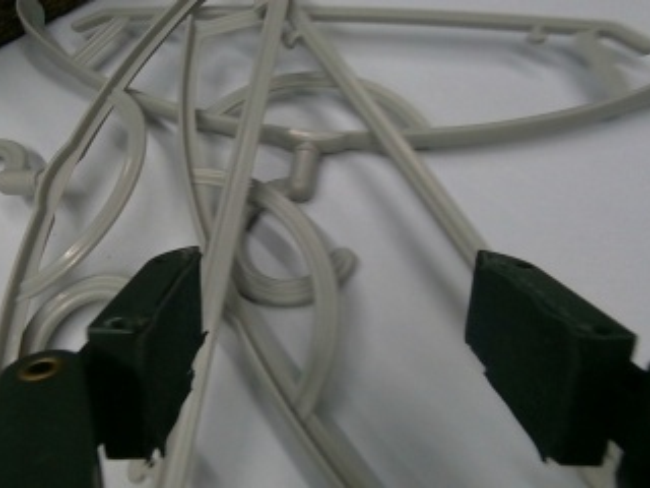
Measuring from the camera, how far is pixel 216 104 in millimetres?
241

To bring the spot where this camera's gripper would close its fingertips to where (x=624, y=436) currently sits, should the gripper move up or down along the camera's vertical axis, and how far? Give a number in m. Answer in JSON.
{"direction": "down", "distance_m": 0.023}

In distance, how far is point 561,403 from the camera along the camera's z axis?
0.242ft

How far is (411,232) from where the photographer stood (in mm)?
210

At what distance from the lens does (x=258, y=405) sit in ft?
0.560

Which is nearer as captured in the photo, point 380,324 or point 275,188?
point 380,324

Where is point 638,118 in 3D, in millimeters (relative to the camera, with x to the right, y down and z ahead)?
(166, -66, 246)

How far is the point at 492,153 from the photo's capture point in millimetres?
235

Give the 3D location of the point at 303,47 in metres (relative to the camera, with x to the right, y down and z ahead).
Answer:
(-0.014, -0.125, 0.280)

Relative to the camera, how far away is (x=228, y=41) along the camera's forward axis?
0.937 ft

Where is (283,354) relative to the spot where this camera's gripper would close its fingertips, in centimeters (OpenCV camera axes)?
(-1.7, 3.9, 6.7)

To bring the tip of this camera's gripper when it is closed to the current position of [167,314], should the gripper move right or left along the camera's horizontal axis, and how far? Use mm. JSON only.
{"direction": "left", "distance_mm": 27}

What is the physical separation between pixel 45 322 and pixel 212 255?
8.0cm

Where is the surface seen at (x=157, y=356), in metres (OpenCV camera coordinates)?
(-0.027, 0.018, 0.069)

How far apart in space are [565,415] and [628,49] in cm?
28.4

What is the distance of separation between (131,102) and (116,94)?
1.5 centimetres

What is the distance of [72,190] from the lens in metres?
0.224

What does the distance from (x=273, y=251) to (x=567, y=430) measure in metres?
0.148

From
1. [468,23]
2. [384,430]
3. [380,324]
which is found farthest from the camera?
[468,23]

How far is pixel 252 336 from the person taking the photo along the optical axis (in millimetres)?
182

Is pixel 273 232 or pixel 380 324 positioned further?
pixel 273 232

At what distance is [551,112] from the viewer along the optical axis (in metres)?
0.236

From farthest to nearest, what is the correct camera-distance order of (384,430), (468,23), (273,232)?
(468,23), (273,232), (384,430)

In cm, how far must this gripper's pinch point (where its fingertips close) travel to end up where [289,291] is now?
8.1

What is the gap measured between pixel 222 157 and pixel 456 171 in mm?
122

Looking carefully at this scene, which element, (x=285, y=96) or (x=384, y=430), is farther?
(x=285, y=96)

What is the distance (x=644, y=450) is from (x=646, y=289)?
0.159 meters
